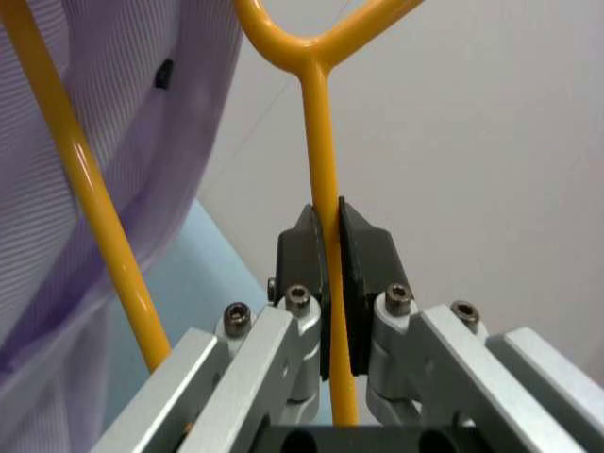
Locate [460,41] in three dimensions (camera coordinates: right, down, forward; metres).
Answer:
(0.305, -0.265, 0.571)

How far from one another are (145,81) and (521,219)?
2.157ft

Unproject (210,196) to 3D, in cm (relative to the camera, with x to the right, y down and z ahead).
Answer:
(-17.5, -4.8, 60.9)

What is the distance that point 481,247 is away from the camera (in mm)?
579

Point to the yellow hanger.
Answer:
[322,142]

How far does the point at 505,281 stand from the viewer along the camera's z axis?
57.7 cm

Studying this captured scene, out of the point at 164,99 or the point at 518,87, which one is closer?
the point at 164,99

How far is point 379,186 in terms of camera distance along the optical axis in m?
0.588

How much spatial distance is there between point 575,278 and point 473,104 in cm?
31.5

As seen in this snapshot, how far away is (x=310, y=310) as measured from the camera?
0.089m

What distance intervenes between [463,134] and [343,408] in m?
0.565

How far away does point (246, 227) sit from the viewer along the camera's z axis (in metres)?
0.607

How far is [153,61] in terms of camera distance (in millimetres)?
146

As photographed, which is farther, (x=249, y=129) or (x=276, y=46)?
(x=249, y=129)

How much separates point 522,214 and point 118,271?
2.205 ft

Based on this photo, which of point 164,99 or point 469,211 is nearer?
point 164,99

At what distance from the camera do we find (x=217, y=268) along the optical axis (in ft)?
1.853

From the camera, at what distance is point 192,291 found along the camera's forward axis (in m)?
0.524
